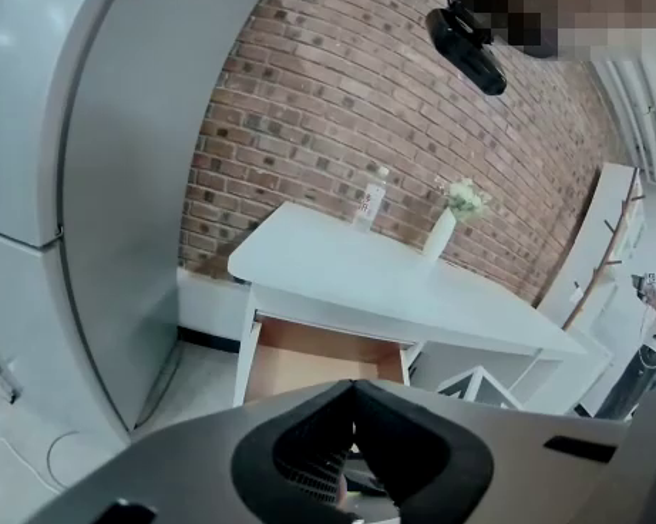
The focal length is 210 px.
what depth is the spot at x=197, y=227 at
Estimated at 0.75 metres.

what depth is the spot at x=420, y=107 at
Estimated at 0.67 metres.

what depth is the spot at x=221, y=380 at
Estimated at 0.77 metres.

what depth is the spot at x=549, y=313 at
Estimated at 1.02 metres.

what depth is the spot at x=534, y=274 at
Estimated at 1.06 metres.

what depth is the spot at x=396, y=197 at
Estimated at 0.79 metres.

